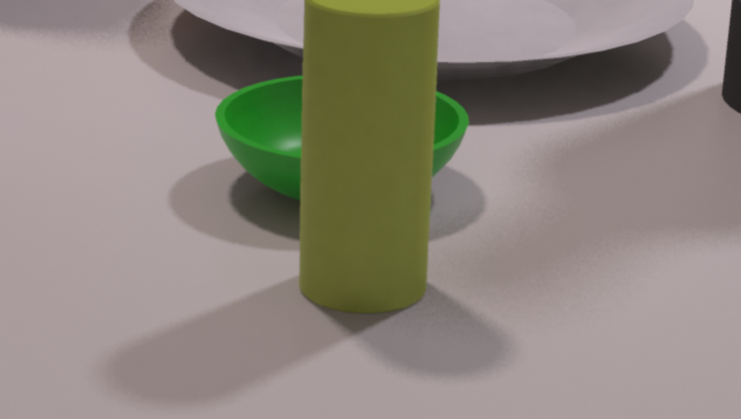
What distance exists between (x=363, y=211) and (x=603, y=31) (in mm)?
262

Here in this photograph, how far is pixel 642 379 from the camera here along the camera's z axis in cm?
49.5

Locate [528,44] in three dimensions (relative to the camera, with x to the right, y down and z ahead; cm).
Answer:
(6.2, -6.5, 74.4)

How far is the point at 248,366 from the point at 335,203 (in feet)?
0.170

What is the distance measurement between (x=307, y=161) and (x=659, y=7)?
277mm

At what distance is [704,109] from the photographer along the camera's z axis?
69.2cm

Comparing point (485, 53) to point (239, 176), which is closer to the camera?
point (239, 176)

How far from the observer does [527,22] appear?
772 millimetres

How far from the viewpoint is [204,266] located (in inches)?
21.70

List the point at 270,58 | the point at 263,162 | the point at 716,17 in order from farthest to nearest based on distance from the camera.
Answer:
1. the point at 716,17
2. the point at 270,58
3. the point at 263,162

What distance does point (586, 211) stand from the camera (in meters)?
0.599

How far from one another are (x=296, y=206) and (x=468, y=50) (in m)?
0.165

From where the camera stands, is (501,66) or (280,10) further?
(280,10)

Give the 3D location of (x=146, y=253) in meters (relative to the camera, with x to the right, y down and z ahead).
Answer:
(-0.066, 0.013, 0.559)

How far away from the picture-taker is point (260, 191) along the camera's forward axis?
23.85 inches

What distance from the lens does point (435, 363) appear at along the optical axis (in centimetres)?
49.9

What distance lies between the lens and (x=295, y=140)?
0.630 metres
